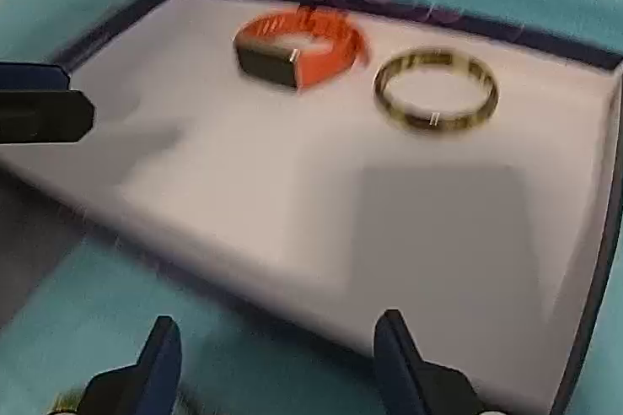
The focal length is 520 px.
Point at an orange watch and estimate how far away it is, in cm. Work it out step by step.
Position in the image: (267, 60)
Opposite edges: (237, 62), (362, 35)
Size in the image = √((362 - 237)² + (62 - 35)²) = 128 px
Actual size ≈ 6.8 cm
Depth = focal length × actual size / size in the image = 520 × 6.8 / 128 = 27.6 cm
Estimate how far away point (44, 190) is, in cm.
21.2
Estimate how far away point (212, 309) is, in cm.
18.8
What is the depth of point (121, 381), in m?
0.089
